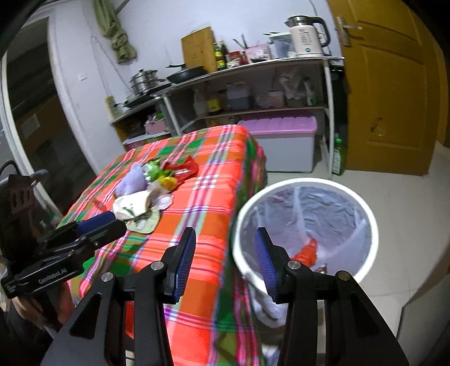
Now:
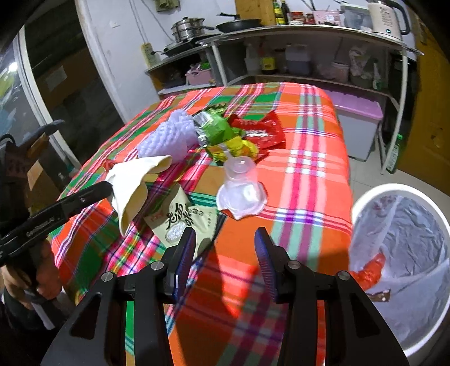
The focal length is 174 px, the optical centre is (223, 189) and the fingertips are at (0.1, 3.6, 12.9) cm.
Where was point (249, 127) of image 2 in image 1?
[177, 168]
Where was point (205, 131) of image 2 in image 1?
[148, 175]
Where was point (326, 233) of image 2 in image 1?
[208, 215]
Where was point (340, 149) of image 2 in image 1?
[231, 169]
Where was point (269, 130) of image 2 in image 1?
[189, 168]
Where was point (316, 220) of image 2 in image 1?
[203, 209]
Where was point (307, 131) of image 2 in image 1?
[213, 163]
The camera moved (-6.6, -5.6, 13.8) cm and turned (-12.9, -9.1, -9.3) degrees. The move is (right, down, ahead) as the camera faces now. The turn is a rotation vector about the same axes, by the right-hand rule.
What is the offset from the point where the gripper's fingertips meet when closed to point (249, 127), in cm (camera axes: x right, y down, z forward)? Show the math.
In image 1: (177, 168)
Lens distortion: too large to triangulate
Estimated depth ≈ 22.9 cm
Right of the camera ≈ 3.6 cm
Down from the camera ≈ -8.5 cm
Offset = (right, down, depth) − fingertips = (3.6, -8.5, 22.9) − (0.1, 3.6, 12.9) = (3.5, -12.1, 10.0) cm
Between the fingers? no
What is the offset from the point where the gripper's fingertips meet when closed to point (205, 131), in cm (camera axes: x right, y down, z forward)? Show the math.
In image 1: (148, 175)
Lens distortion: too large to triangulate
Estimated depth ≈ 20.0 cm
Right of the camera ≈ -2.3 cm
Down from the camera ≈ -7.0 cm
Offset = (right, down, depth) − fingertips = (-2.3, -7.0, 20.0) − (0.1, 3.6, 12.9) = (-2.4, -10.6, 7.1) cm
Between the fingers? no
